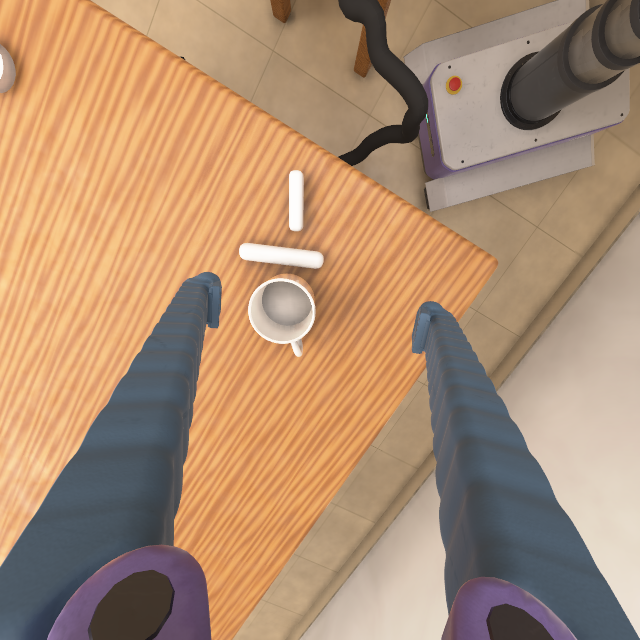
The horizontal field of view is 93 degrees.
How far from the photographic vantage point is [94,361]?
0.559 meters

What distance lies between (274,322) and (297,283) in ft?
0.396

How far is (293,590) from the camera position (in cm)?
173.1

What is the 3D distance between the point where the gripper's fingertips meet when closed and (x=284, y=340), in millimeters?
174

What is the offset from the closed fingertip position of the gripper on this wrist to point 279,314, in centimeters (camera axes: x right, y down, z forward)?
(-7.0, 0.1, 22.8)

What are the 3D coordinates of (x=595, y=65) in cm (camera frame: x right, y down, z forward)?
(59.1, -54.6, 64.6)

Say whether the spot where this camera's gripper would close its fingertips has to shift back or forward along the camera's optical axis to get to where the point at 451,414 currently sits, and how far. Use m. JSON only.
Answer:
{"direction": "back", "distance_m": 0.188}

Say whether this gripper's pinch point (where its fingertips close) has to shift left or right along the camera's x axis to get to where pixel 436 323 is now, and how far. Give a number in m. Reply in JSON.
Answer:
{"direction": "right", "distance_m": 0.096}

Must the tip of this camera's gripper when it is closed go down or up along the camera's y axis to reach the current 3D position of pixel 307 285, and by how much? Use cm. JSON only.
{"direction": "up", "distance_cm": 4.6}

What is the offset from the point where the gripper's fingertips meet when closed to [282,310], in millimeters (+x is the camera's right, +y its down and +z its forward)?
(-65, -6, 226)

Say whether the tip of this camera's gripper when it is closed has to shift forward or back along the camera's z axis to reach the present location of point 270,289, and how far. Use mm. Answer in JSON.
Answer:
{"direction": "forward", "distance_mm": 216}

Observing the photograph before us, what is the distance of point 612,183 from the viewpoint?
1174 mm

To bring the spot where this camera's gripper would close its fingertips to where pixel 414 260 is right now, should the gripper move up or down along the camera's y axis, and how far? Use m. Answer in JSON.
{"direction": "up", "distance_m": 0.091}

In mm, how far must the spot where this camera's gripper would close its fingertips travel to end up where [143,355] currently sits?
198

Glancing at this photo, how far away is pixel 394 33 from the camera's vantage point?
1045 mm

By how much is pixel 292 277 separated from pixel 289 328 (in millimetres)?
96

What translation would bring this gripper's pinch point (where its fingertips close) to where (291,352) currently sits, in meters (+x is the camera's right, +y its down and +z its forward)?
(-0.052, 0.070, 0.253)

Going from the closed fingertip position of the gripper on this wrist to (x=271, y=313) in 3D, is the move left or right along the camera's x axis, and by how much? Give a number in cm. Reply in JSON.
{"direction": "left", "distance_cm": 8.4}

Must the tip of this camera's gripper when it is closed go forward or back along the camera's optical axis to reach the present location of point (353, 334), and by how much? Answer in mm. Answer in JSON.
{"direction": "forward", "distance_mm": 245}

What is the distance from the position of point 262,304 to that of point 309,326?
0.117 m
